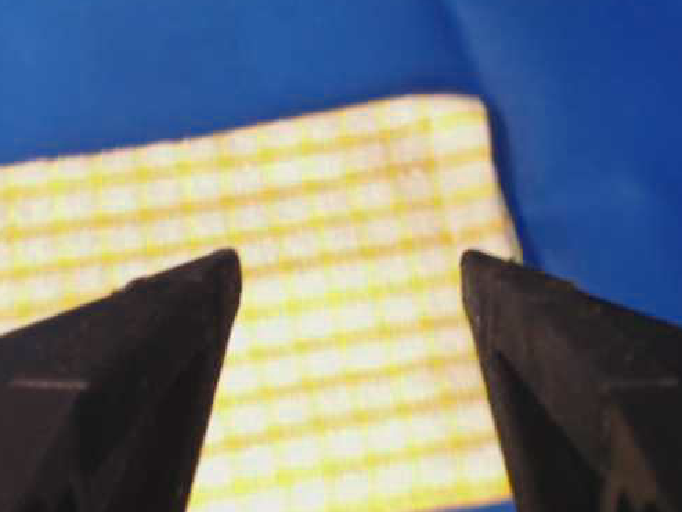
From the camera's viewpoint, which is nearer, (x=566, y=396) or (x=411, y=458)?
(x=566, y=396)

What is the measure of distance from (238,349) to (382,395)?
0.048 m

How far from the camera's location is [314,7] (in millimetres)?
327

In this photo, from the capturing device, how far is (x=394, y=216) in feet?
0.986

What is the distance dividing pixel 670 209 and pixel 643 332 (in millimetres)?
227

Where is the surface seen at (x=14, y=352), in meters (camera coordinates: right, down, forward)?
(-0.035, 0.010, 0.097)

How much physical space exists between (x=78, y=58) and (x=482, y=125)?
0.468 feet

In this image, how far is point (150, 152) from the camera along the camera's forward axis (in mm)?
302

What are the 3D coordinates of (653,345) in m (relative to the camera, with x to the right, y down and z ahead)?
(0.034, 0.010, 0.098)

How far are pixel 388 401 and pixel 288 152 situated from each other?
90 millimetres

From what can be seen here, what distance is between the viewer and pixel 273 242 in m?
0.295

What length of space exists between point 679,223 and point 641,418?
249 millimetres

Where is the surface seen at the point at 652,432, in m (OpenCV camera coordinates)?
(0.027, 0.015, 0.078)

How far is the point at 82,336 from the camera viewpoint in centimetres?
10.2

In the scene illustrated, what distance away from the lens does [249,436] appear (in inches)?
10.96

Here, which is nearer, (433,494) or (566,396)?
(566,396)

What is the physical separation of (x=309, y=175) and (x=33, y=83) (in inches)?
3.95

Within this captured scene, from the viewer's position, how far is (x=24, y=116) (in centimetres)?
30.6

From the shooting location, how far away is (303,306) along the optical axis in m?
0.290

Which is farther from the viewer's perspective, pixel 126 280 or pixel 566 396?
pixel 126 280

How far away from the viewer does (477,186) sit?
12.00 inches
